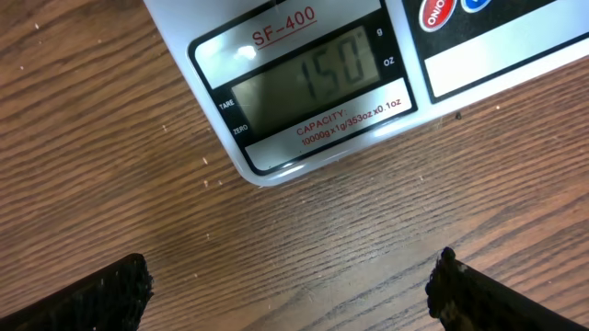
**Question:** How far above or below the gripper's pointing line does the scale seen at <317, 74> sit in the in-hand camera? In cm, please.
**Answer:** Jog 5.4 cm up.

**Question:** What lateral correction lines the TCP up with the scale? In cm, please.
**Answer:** Probably 0.9 cm to the right.

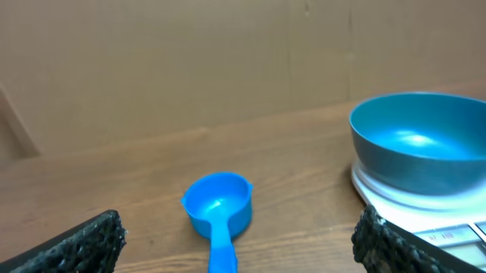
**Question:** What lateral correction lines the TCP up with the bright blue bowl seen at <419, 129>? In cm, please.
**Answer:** Probably 25.6 cm to the right.

